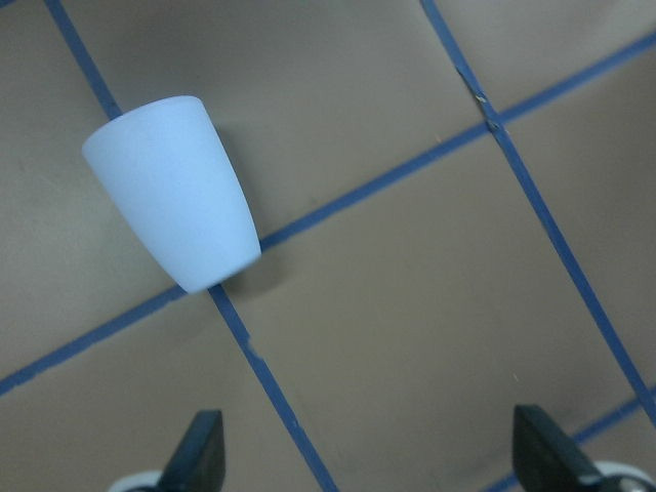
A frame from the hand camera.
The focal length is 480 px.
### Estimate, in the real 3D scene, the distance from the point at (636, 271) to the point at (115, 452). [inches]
approx. 15.8 in

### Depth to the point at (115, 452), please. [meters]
approx. 0.330 m

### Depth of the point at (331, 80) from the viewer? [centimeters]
approx. 34.5 cm

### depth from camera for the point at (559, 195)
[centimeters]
approx. 35.6 cm

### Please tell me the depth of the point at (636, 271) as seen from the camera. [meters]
approx. 0.359 m

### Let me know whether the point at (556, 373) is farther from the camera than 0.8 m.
no

